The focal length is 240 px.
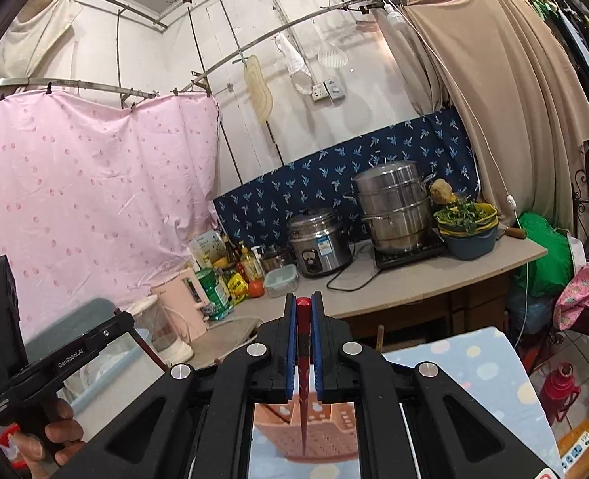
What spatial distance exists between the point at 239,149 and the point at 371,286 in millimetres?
1097

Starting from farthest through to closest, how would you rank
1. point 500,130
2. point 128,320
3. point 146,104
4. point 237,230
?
point 237,230
point 146,104
point 500,130
point 128,320

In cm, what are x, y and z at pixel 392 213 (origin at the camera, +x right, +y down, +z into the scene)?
(34.4, -9.1, 81.2)

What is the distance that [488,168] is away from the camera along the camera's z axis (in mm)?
833

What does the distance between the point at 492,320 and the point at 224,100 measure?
6.027 ft

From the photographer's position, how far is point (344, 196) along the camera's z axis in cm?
121.5

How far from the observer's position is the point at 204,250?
4.162ft

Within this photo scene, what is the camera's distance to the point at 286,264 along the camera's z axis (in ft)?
4.09

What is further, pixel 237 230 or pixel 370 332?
pixel 237 230

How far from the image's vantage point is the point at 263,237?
4.705ft

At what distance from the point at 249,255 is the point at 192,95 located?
3.284 ft

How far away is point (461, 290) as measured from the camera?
72.9 centimetres

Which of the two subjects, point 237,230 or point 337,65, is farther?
point 237,230

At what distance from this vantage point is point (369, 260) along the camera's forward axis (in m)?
1.05

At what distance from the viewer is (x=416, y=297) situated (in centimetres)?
65.3

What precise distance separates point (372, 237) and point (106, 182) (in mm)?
1100

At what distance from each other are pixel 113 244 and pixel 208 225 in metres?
0.68

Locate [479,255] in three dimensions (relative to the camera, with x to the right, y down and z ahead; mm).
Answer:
(627, 53, 663)

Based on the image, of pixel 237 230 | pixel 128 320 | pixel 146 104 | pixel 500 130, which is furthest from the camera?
pixel 237 230

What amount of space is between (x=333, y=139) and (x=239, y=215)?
2.253 feet

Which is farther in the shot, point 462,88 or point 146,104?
point 146,104

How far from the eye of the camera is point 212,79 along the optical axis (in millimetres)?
1285

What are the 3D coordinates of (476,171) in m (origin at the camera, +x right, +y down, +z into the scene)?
(0.843, -0.319, 0.882)
